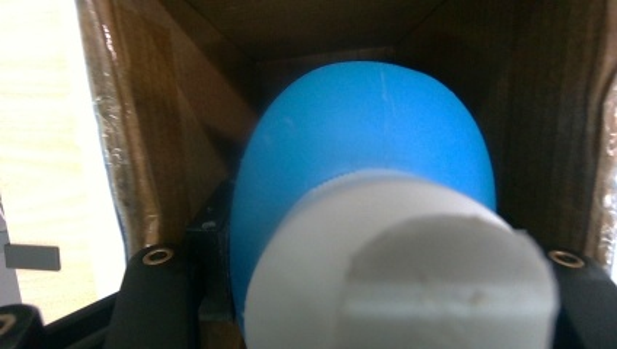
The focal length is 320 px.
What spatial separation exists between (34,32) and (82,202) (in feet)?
0.407

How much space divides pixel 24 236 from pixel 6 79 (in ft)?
0.392

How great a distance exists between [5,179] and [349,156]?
29.2 centimetres

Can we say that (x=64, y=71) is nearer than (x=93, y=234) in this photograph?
Yes

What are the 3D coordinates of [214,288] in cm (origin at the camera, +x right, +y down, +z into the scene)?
(-2.4, 2.9, 8.2)

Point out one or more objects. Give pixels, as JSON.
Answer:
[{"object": "cardboard walls", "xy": [181, 115]}]

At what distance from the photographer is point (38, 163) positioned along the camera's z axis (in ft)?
0.774

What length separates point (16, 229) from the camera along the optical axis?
247 millimetres

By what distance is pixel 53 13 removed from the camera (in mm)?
216

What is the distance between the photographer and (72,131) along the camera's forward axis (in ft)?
0.758

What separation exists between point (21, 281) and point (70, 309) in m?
0.045

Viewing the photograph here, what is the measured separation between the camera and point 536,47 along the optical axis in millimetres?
92

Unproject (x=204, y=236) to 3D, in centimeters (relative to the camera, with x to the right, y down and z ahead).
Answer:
(-2.6, 1.5, 7.9)

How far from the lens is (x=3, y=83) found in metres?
0.225

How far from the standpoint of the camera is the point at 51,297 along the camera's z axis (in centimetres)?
25.8

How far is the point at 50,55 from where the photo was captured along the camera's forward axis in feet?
0.727
